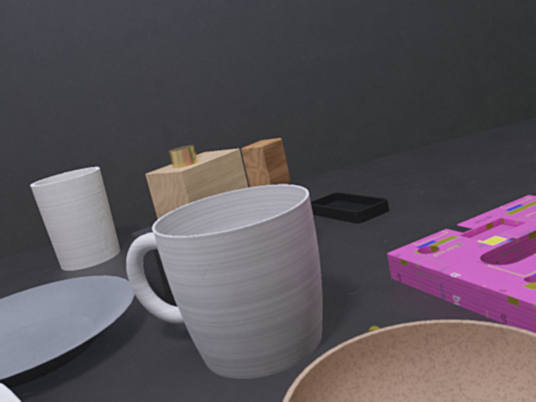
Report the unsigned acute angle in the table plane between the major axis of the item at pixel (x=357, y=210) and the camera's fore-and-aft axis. Around 29 degrees
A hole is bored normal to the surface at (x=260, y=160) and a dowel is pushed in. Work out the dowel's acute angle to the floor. Around 0 degrees
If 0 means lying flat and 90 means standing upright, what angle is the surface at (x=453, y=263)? Around 0 degrees
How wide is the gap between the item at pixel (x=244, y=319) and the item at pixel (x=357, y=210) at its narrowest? Around 167mm
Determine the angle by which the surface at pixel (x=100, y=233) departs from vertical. Around 2 degrees
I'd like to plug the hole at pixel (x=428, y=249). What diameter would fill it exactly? Around 14mm
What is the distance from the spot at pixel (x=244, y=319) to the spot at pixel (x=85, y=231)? Around 317mm
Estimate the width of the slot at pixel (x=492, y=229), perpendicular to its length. Around 21mm
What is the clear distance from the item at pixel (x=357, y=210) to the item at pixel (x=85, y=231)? Around 205mm
